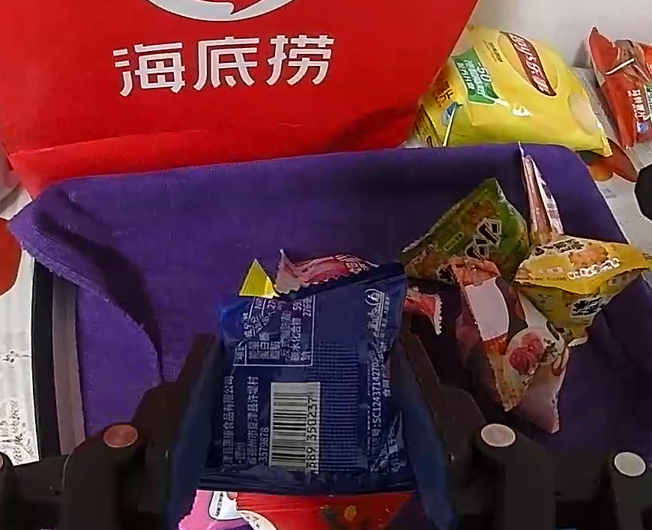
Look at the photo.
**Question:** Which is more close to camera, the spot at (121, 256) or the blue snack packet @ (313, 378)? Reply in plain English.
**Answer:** I'd say the blue snack packet @ (313, 378).

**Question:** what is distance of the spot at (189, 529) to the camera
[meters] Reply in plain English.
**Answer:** I'd say 0.138m.

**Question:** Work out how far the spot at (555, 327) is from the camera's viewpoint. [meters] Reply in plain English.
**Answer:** Its depth is about 0.182m.

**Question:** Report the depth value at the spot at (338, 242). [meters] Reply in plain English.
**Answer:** The depth is 0.246m.

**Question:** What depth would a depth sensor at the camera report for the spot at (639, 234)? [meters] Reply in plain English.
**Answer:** I'd estimate 0.307m.

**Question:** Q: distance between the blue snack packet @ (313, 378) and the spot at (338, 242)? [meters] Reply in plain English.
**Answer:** About 0.144m apart.

